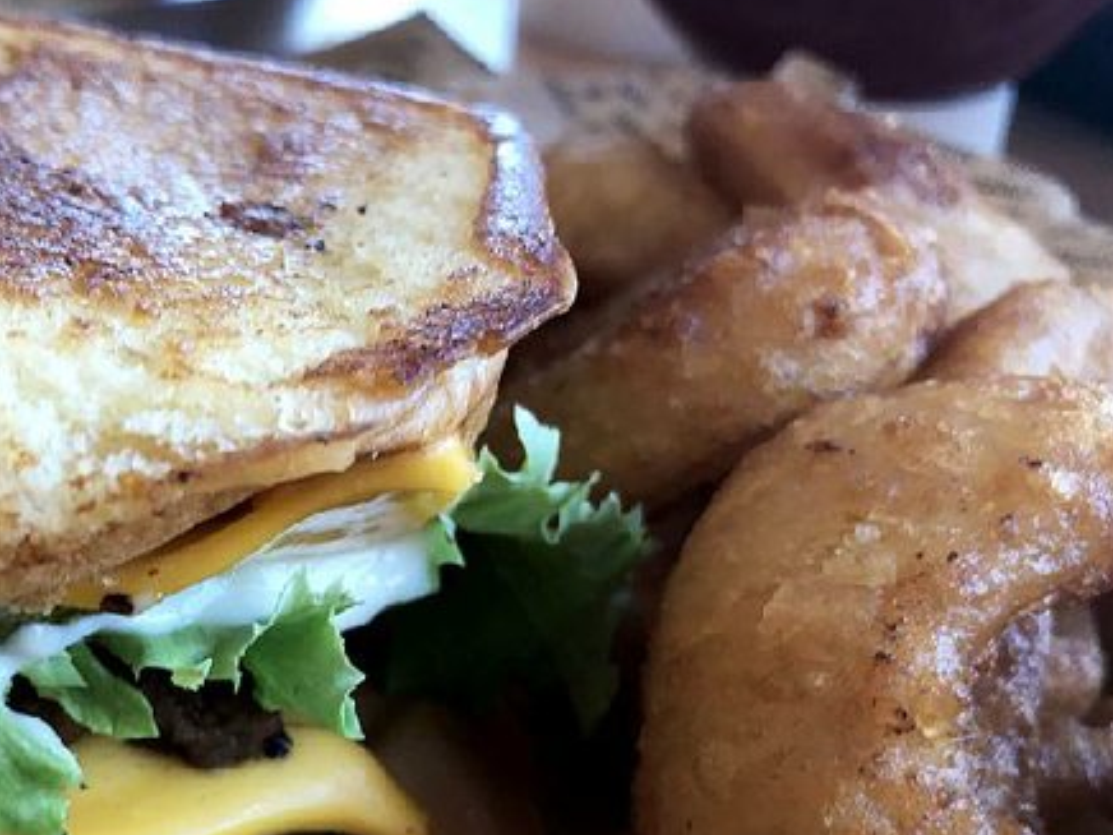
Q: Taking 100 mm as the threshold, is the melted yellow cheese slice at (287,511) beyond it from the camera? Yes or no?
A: Yes
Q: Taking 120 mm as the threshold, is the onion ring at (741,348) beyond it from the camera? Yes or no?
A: Yes
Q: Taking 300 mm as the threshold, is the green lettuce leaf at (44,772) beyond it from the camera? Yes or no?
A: No
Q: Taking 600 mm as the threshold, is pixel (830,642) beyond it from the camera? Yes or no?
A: No
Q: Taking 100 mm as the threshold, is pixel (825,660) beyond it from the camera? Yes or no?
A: Yes
